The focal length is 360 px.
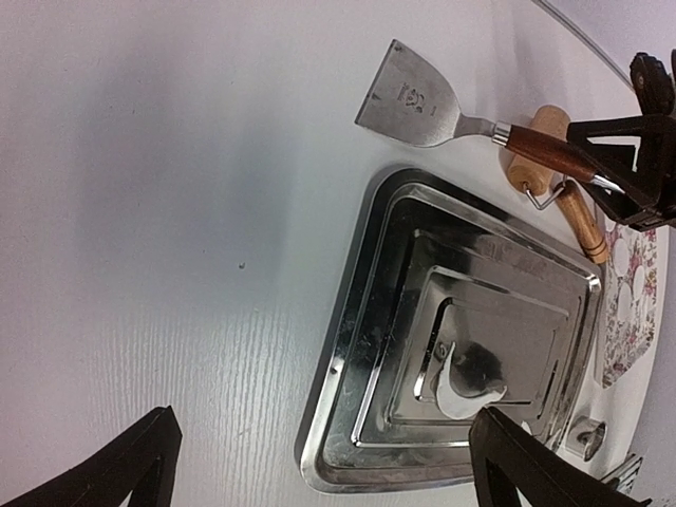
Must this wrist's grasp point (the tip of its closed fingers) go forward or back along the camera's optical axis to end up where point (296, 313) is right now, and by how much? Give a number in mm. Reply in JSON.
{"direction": "forward", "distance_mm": 143}

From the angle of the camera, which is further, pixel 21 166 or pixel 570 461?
pixel 570 461

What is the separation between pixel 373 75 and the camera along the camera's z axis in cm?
25.5

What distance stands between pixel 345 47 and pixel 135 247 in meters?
0.208

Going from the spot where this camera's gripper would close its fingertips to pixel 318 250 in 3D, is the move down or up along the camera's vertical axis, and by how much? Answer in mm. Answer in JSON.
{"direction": "up", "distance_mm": 49}

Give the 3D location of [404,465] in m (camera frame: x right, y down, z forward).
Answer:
(0.065, 0.189, 0.267)

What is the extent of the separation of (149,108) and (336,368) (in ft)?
0.706

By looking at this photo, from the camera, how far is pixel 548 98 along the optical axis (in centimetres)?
33.4

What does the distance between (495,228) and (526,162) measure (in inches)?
2.59

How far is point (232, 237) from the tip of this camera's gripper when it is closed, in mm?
153

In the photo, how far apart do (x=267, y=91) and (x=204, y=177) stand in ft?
0.242

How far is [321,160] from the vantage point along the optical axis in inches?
9.52

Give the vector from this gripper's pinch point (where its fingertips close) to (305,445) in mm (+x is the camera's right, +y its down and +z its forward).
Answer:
(-17, 91, 139)

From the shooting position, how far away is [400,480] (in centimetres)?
26.1

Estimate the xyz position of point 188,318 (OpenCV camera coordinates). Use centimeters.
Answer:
(-8.9, 4.5, 21.2)

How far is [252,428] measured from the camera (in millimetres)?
226

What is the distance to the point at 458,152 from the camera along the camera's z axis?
0.283 meters

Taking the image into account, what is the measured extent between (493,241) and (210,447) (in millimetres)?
282

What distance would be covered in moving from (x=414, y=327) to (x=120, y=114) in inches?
10.20

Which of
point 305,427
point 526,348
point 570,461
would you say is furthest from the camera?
point 570,461

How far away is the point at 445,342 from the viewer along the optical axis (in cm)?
27.9

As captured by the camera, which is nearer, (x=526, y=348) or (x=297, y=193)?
(x=297, y=193)

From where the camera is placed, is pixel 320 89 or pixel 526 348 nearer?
pixel 320 89

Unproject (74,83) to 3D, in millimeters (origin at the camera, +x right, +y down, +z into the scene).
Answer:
(-170, -109, 182)

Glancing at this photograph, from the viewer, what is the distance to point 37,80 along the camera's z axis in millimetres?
171

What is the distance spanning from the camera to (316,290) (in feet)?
0.792

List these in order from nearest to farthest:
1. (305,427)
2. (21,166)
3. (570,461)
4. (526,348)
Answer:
1. (21,166)
2. (305,427)
3. (526,348)
4. (570,461)
